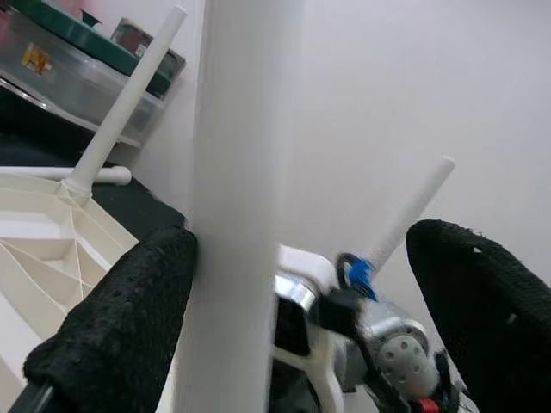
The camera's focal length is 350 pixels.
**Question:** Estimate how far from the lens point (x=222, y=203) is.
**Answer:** 10.0cm, roughly.

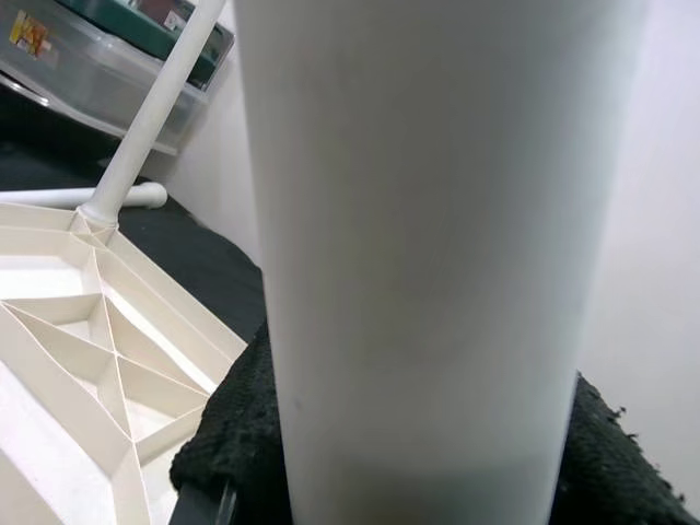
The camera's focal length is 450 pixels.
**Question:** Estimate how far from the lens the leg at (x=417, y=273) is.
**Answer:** 5.0cm, roughly.

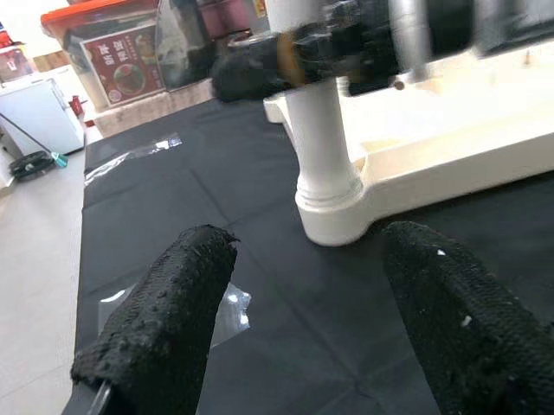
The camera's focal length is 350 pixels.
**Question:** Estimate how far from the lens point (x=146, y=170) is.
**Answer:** 53.0cm, roughly.

